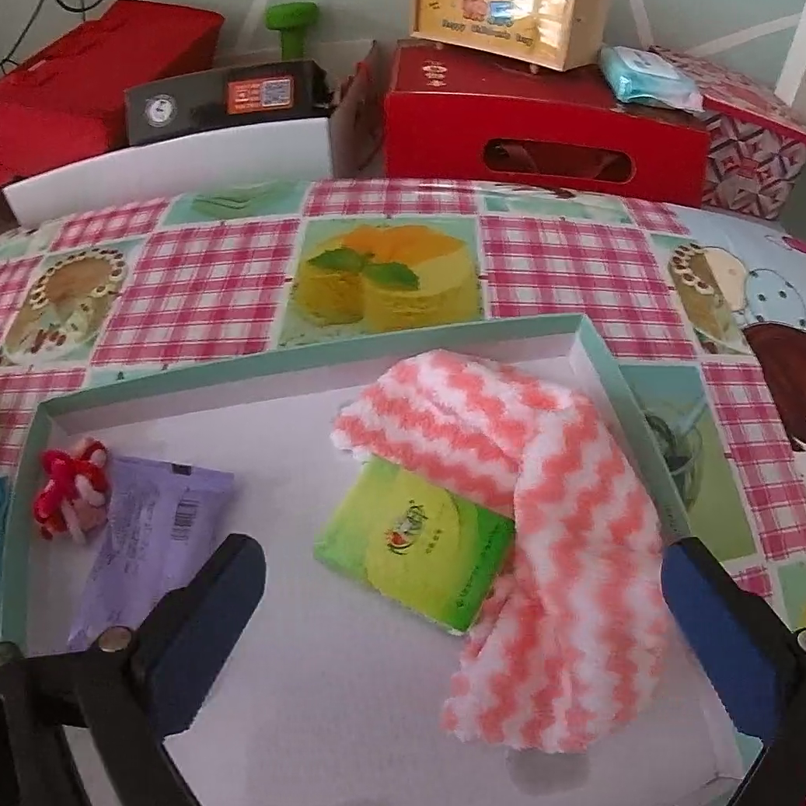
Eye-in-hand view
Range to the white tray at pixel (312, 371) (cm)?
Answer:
I'd estimate 21.6 cm.
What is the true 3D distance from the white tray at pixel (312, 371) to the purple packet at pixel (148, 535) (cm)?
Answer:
Roughly 10.7 cm.
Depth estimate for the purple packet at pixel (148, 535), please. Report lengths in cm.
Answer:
The purple packet at pixel (148, 535) sits about 16.5 cm away.
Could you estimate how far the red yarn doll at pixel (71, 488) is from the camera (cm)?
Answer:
Looks like 16.3 cm.
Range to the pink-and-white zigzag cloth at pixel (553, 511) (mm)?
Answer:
The pink-and-white zigzag cloth at pixel (553, 511) sits about 147 mm away.
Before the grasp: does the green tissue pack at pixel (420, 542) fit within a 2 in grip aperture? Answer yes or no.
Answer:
No.
